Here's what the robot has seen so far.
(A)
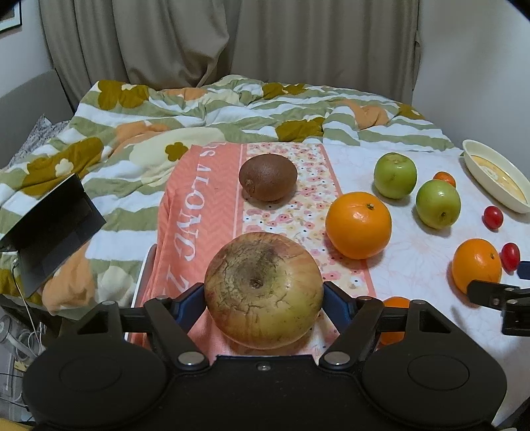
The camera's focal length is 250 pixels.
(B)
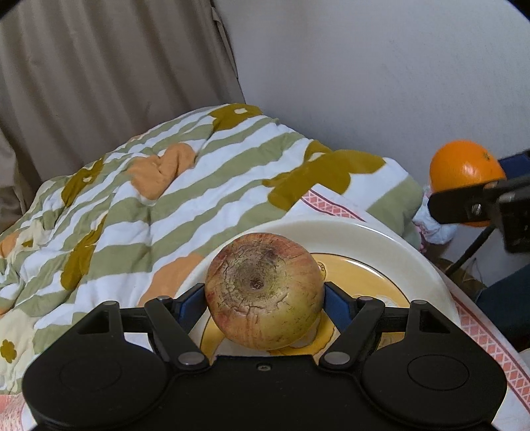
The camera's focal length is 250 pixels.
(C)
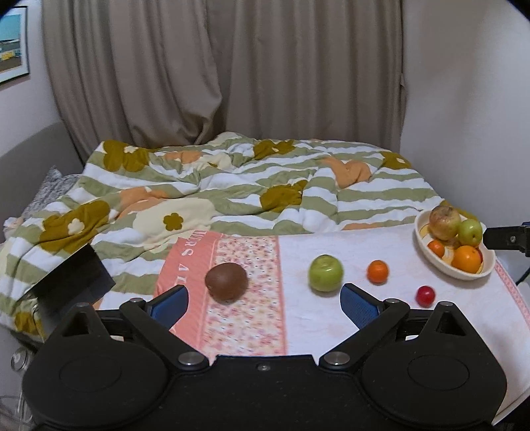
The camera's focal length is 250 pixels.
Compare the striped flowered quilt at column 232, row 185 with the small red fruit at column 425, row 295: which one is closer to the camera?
Between the striped flowered quilt at column 232, row 185 and the small red fruit at column 425, row 295, the one more in the foreground is the small red fruit.
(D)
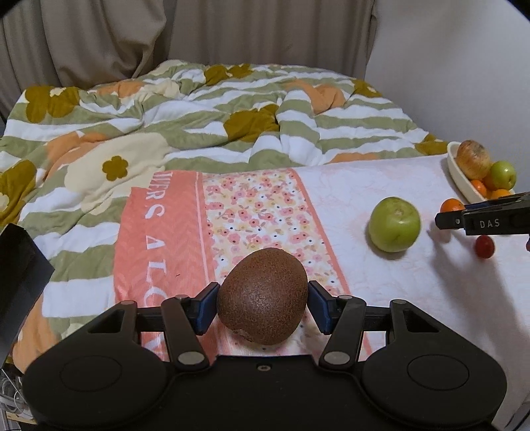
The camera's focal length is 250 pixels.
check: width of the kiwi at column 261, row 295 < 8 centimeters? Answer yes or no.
yes
